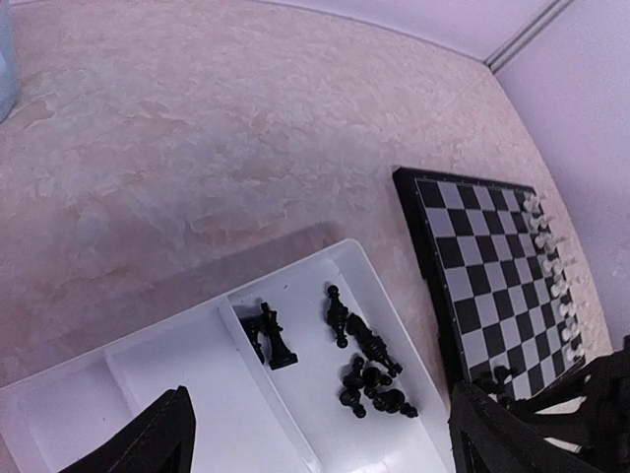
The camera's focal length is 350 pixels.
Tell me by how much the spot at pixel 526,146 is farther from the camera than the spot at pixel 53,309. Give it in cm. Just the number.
37.1
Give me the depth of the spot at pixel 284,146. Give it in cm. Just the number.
30.6
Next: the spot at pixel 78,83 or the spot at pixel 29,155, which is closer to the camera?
spot at pixel 29,155
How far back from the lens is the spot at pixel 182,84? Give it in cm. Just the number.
28.6
